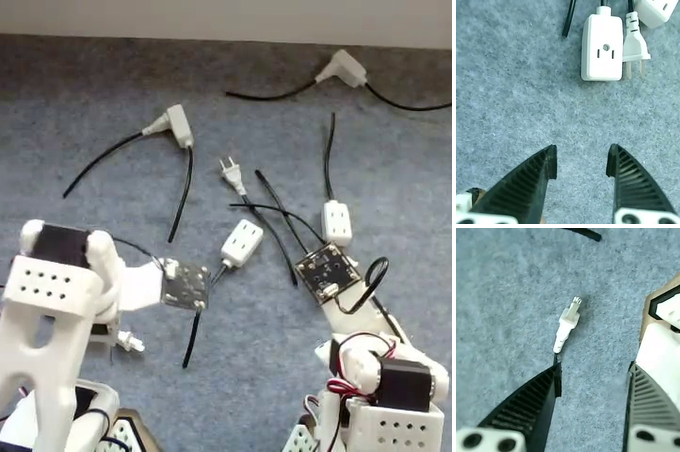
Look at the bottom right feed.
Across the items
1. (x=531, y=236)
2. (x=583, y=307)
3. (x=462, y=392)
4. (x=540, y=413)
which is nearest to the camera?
(x=540, y=413)

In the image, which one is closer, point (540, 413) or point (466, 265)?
point (540, 413)

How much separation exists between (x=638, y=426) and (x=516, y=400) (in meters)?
0.054

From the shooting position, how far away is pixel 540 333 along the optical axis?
0.634 feet

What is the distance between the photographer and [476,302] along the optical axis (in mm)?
181

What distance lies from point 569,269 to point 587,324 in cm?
5.0

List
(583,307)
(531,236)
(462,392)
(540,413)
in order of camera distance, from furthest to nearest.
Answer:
1. (462,392)
2. (583,307)
3. (531,236)
4. (540,413)

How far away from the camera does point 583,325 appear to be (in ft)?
0.627

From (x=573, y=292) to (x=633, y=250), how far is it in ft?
0.188

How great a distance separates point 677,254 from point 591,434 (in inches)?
8.18

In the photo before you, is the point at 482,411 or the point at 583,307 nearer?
the point at 583,307

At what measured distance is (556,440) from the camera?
0.253 meters

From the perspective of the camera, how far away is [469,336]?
19.3 centimetres

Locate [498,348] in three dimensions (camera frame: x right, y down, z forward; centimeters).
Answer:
(-6.5, 0.8, 19.9)

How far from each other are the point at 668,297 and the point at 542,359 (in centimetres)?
12.6

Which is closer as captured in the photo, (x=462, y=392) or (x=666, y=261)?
(x=666, y=261)

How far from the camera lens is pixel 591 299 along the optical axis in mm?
181

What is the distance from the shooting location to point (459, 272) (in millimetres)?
170

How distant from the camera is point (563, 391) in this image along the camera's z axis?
0.728ft

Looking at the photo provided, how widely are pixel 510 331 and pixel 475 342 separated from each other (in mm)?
34

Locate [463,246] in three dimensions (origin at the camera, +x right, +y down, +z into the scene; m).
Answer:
(-0.080, -0.072, 0.162)

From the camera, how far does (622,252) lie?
166 millimetres

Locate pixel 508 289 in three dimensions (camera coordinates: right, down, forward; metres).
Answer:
(-0.049, -0.042, 0.177)
